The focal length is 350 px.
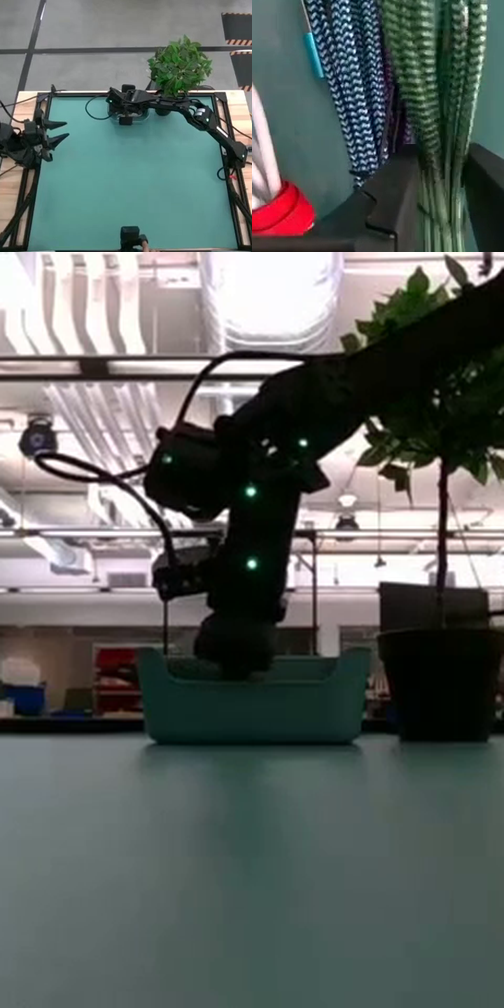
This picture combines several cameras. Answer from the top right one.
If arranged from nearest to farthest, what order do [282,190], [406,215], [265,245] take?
[265,245] < [406,215] < [282,190]

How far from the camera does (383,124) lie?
11.2 cm

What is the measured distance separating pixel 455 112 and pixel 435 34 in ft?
0.069

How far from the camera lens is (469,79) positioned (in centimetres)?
8.8

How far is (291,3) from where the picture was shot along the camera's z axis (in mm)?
122

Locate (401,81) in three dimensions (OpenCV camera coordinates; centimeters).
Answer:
(0.6, -1.2, 9.1)

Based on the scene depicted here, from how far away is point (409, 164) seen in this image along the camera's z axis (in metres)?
0.088

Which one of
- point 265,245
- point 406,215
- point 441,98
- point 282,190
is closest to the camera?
point 265,245

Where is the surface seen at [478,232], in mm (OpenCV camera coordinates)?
(26, 27, 90)

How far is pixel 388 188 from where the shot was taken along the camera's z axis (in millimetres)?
75

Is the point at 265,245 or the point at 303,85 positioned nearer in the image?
the point at 265,245

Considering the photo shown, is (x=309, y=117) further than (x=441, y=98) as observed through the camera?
Yes

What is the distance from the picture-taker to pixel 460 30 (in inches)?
3.28

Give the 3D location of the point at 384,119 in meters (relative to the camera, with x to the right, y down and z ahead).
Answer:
(0.002, -0.002, 0.112)

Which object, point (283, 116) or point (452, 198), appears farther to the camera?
point (283, 116)

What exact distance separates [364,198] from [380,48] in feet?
0.175

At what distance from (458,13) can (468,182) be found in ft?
0.149

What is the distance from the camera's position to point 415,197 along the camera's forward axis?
0.282 feet

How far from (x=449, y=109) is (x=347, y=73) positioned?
1.35 inches

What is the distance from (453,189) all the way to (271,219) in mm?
54

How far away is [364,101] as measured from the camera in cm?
10.9

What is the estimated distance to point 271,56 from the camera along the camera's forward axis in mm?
123
